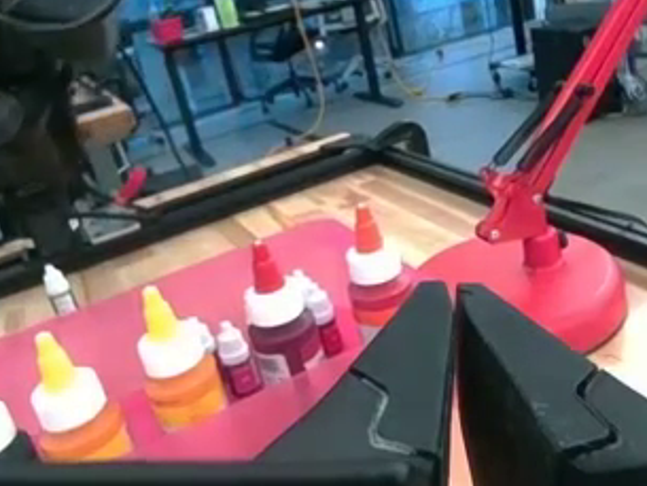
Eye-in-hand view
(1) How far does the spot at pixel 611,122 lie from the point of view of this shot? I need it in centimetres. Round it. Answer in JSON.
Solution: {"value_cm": 330}
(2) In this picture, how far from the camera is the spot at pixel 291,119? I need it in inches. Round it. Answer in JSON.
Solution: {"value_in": 166}
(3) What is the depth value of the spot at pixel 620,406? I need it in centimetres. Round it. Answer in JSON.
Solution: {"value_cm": 7}
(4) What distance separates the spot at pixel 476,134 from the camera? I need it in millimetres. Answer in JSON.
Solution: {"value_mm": 3479}
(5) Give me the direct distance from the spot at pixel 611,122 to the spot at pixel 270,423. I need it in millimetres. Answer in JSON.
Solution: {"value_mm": 3349}
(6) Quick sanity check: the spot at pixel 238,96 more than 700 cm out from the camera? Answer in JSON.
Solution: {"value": false}
